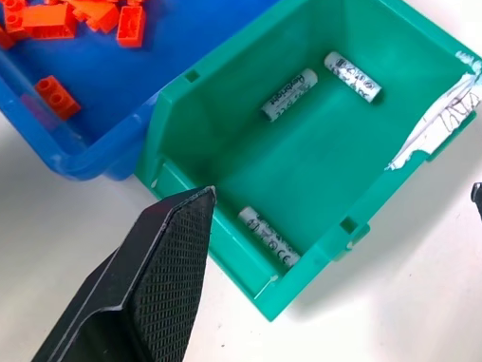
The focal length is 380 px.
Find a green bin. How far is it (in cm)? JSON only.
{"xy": [228, 127], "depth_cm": 23.9}
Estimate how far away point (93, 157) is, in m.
0.185
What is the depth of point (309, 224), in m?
0.241
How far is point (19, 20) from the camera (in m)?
0.270
